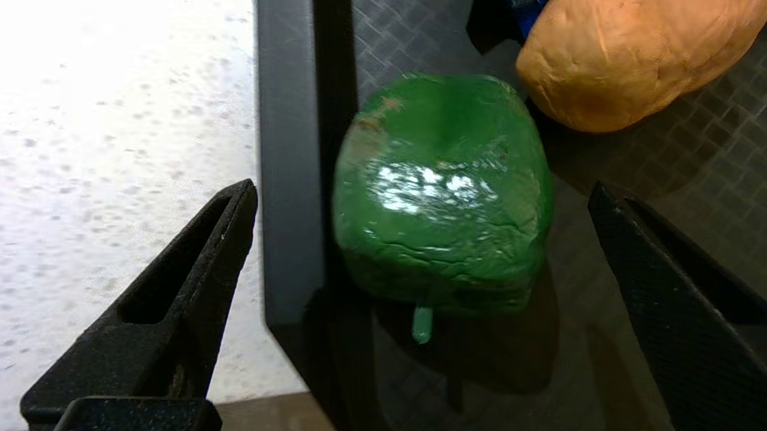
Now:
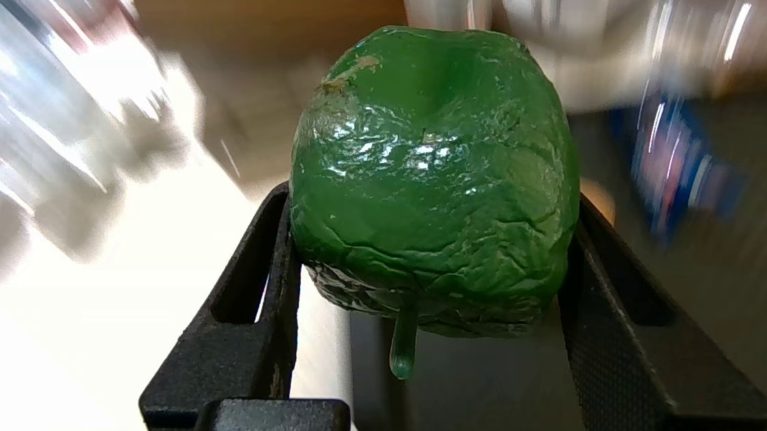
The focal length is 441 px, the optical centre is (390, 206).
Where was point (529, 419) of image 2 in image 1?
[549, 329]
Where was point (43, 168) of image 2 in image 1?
out of view
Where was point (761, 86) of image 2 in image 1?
out of view
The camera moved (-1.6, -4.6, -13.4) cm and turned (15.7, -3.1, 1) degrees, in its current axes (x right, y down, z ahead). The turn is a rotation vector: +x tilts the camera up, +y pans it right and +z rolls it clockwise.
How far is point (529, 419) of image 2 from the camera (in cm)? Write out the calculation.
Same point in image 1: (549, 329)
Lens distortion: small
Corrected for the turn = (549, 329) rotated by (-15.7, 3.1, -1) degrees = (603, 475)
Parallax in x = 603 - 529 = 74 px
Pixels from centre = 603 - 390 = 213 px
Depth = (focal length · move right - pixels from centre · move ahead) / parallax = (441 · (-1.6) - 213 · (-13.4)) / 74 = (-705.6 - (-2854.2)) / 74 = 2148.6 / 74 = 29.0 cm
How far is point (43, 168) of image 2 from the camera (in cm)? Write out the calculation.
Same point in image 1: out of view, so can't triangulate
Depth by eye ≈ 40.9 cm
